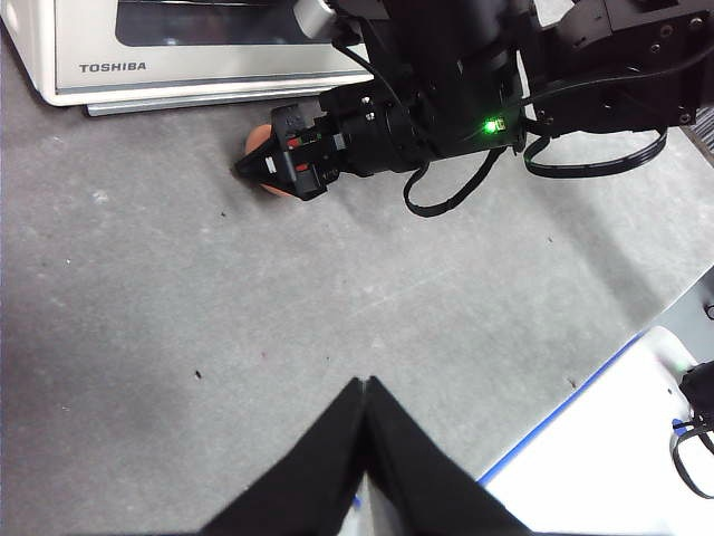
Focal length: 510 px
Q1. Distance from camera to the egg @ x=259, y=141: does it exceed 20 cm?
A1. yes

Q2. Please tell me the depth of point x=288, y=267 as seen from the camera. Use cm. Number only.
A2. 37.7

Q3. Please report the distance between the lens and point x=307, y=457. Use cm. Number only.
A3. 8.5

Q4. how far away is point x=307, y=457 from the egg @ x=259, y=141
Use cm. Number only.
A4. 33.4

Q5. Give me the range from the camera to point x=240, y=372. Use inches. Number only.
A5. 12.7

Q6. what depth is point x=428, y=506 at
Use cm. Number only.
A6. 6.9

